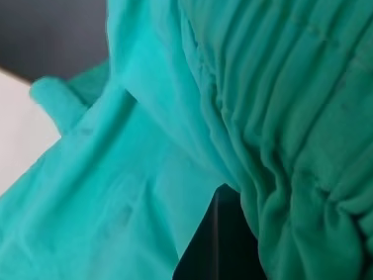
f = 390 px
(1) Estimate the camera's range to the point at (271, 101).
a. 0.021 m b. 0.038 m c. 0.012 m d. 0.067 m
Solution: d. 0.067 m
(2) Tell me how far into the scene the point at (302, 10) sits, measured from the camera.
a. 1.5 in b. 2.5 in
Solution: b. 2.5 in
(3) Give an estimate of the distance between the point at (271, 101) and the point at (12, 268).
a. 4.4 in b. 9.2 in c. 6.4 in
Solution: c. 6.4 in
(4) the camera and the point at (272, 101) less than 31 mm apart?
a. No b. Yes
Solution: a. No
